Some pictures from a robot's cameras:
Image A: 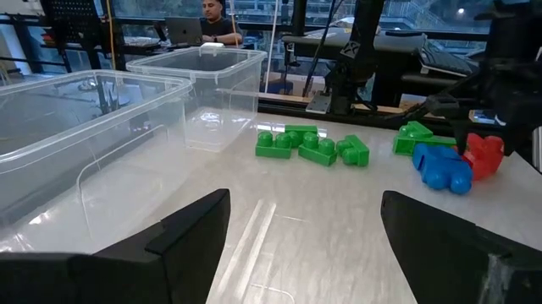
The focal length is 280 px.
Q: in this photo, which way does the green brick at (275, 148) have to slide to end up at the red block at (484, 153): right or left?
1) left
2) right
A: 2
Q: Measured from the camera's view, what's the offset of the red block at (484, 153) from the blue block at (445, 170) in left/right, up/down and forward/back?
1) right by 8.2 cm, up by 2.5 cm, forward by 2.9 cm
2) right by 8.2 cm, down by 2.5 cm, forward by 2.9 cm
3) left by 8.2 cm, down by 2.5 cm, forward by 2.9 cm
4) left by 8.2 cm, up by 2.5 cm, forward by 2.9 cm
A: 1
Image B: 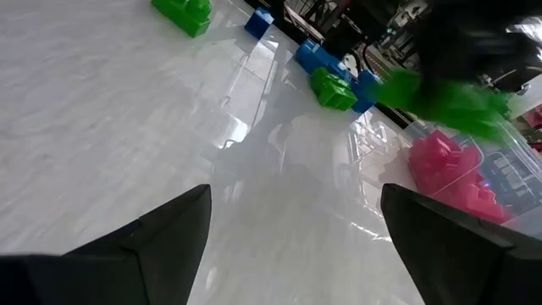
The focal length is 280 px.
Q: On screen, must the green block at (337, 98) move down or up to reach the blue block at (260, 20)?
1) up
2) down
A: 1
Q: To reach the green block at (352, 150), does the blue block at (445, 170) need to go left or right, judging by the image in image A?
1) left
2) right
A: 1
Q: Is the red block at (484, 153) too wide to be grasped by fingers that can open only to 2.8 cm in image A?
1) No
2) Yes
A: 2
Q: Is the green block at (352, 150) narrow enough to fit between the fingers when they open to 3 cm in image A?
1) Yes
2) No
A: 2
